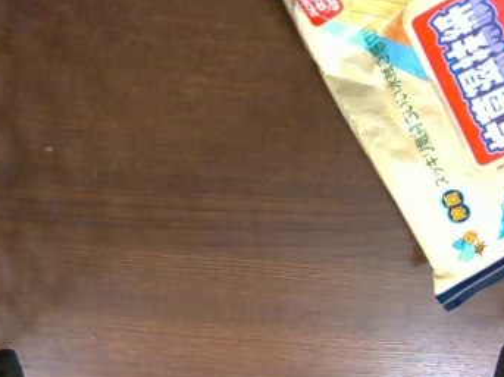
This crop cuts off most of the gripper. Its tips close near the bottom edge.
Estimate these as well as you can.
To reach the yellow packet at pixel (423, 15), the hand has to go right.
In the wrist camera image, the vertical offset of the yellow packet at pixel (423, 15) from the gripper's pointing line is 54 mm up.
For the fingertips to be even with the yellow packet at pixel (423, 15), the arm must advance 178 mm.
